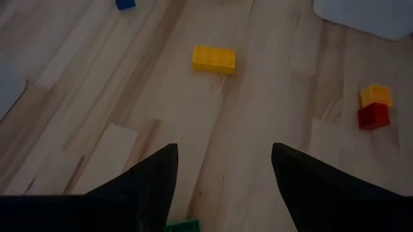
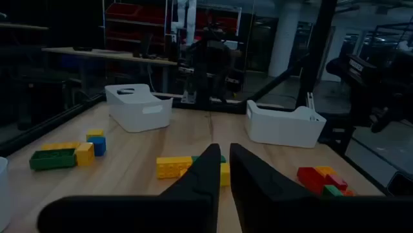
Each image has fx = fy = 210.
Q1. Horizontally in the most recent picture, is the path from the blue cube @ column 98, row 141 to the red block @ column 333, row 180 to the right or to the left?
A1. right

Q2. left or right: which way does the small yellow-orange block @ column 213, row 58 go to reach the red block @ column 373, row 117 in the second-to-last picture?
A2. right

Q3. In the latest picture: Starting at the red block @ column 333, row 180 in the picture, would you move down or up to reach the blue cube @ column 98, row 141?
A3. up

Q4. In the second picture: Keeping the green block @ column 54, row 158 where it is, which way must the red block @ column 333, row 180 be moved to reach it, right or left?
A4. left

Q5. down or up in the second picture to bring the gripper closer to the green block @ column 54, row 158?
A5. down

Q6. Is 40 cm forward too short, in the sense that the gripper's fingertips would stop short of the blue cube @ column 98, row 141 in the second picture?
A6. no

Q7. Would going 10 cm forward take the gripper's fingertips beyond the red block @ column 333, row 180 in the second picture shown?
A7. no

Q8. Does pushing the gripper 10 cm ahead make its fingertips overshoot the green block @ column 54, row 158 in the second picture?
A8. no

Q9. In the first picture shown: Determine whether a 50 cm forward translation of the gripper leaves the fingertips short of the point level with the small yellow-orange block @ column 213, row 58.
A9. no

